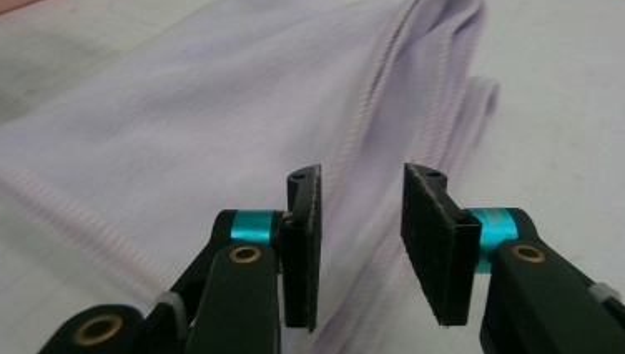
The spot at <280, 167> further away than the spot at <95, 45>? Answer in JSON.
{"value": false}
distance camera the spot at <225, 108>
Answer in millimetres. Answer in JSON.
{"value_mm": 211}
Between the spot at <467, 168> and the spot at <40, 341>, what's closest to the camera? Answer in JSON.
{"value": "spot at <40, 341>"}
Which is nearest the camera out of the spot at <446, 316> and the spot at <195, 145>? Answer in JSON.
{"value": "spot at <446, 316>"}
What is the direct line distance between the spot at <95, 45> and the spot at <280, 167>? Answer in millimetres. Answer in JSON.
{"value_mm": 226}
